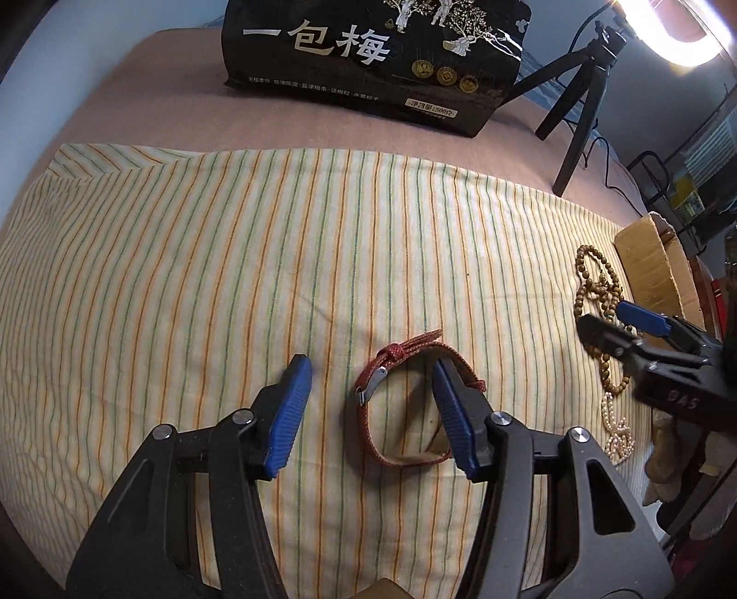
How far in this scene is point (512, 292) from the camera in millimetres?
162

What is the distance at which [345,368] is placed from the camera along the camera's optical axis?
4.81 inches

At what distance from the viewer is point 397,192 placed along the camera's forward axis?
16.7 cm

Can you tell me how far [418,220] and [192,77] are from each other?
0.259 meters

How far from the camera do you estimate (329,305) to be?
13.1cm

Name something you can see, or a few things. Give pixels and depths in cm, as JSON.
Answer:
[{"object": "striped cloth", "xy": [230, 257], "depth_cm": 12.6}, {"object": "black snack bag", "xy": [373, 60], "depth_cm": 15.9}, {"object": "red woven watch strap", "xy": [395, 401], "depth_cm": 12.2}]

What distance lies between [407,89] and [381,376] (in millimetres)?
205

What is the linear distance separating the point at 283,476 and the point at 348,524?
37mm

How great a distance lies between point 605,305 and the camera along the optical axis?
0.609 feet

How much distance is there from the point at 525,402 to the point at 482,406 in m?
0.080

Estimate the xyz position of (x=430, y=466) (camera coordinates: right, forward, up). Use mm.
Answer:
(29, 113, -83)

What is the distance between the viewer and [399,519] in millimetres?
100

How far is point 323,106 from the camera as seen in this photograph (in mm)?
191

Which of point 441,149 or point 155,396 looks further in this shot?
point 441,149

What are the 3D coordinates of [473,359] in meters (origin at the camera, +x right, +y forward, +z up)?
(0.054, 0.139, -0.036)

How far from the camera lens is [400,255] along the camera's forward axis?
151 millimetres

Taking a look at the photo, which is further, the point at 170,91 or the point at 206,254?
the point at 170,91

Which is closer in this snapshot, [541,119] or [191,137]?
[191,137]
